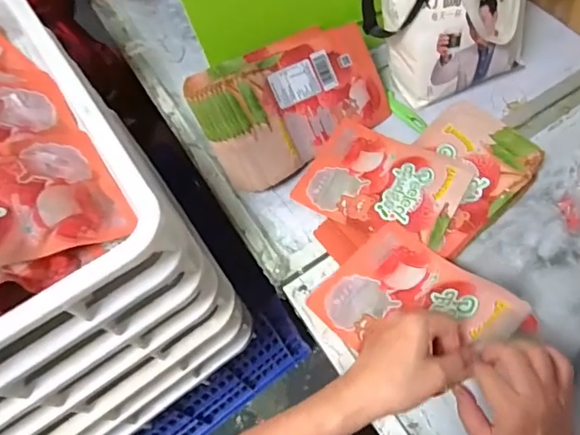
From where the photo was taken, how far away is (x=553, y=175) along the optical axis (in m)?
0.65

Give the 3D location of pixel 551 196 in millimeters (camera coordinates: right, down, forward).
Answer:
(381, -30, 633)

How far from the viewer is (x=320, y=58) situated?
690mm

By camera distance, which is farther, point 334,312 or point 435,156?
point 435,156

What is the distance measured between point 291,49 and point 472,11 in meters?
0.26

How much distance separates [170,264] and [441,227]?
0.33 metres

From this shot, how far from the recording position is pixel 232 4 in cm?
63.1

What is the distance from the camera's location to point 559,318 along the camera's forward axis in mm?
555

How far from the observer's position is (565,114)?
0.70m

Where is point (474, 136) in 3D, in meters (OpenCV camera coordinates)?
(0.263, -0.115, 0.633)

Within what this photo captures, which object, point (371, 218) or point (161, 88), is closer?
point (371, 218)

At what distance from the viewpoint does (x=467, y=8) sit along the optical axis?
592 millimetres

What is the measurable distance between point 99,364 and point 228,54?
16.39 inches

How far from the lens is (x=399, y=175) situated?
0.66m

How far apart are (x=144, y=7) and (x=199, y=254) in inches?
24.87

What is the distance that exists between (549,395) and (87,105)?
564 mm

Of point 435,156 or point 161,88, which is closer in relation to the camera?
point 435,156

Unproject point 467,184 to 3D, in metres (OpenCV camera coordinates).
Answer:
(0.243, -0.044, 0.616)

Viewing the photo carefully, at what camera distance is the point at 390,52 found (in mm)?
720

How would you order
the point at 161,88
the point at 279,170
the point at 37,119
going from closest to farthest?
the point at 37,119, the point at 279,170, the point at 161,88

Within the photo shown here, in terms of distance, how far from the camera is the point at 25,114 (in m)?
0.60

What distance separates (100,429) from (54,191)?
0.37 m

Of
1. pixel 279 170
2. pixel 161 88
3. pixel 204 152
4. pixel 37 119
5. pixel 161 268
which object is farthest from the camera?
pixel 161 88
